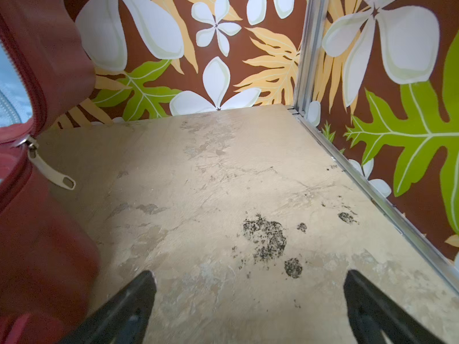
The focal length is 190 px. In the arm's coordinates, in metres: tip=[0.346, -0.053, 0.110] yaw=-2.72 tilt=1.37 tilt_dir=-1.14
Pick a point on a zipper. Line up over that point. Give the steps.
Zipper: pixel (38, 98)
Going straight down, the gripper lands at: (249, 341)
Gap right in the image ≈ -0.142 m
Gap up in the image ≈ 0.084 m
Image right, in the arm's axes = (cos(yaw), sin(yaw)) = (cos(-2.72), sin(-2.72)) = (-0.912, -0.409)
Image up, in the arm's axes = (-sin(yaw), cos(yaw)) = (0.409, -0.912)
Move = gap right × image right + gap up × image up = -0.142 × (-0.912, -0.409) + 0.084 × (0.409, -0.912) = (0.164, -0.019) m
New position = tip + move = (0.346, -0.053) + (0.164, -0.019) = (0.510, -0.072) m
Length of the move = √(0.164² + (-0.019)²) = 0.165 m
Lined up to begin with (within 0.02 m)? 0.165 ≥ 0.02, so no
